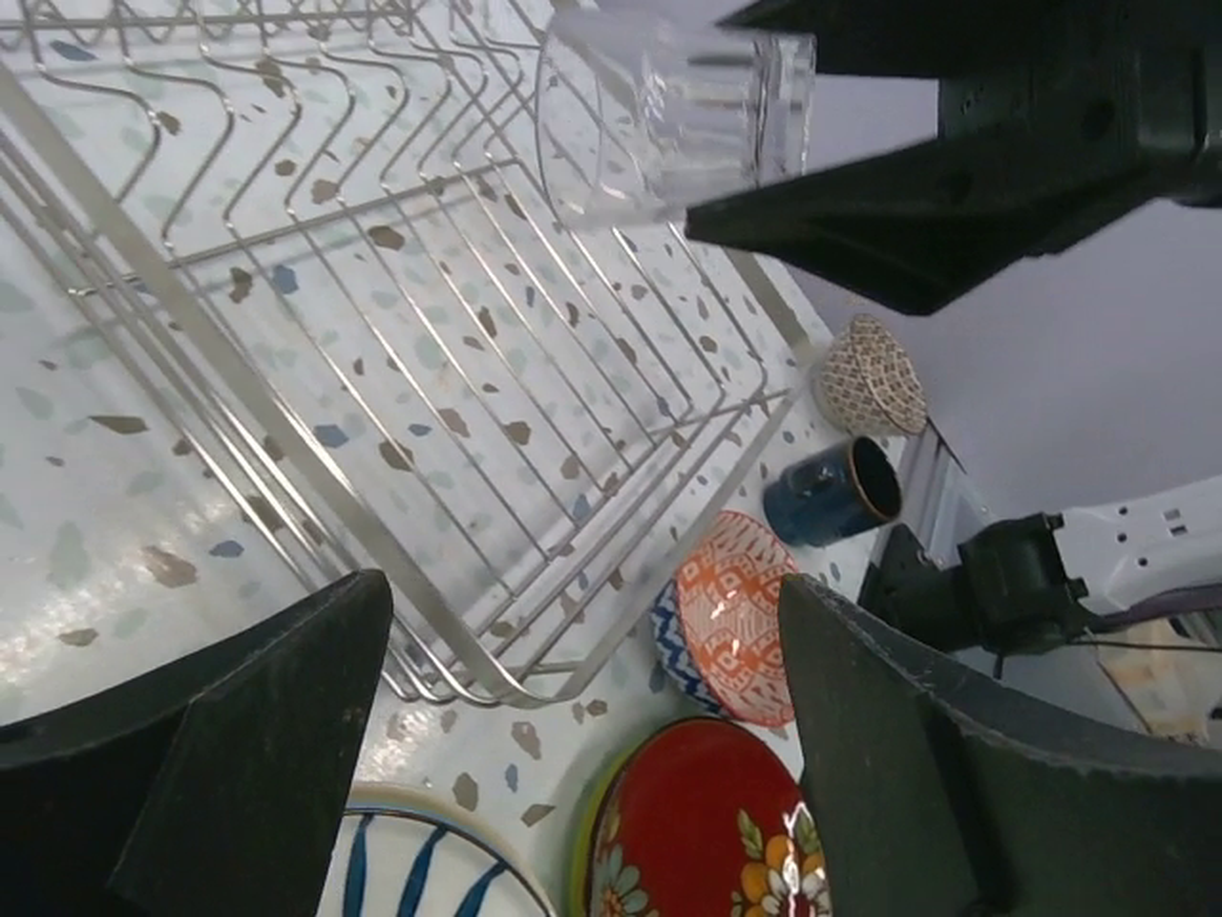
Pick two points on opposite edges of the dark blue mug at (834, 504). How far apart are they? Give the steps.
Physical size ≈ 5.9 cm
Endpoints: (815, 455), (847, 535)
Size in pixels = √((847 − 815)² + (535 − 455)²) = 86 px
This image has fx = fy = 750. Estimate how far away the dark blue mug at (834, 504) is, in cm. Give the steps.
Depth = focal length × physical size ÷ size in pixels = 750 × 5.9 ÷ 86 = 51.5 cm
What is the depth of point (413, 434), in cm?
36.9
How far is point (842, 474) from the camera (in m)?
0.49
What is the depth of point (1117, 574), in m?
0.46
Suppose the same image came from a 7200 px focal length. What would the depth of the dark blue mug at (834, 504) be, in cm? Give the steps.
Depth = focal length × physical size ÷ size in pixels = 7200 × 5.9 ÷ 86 = 494.0 cm
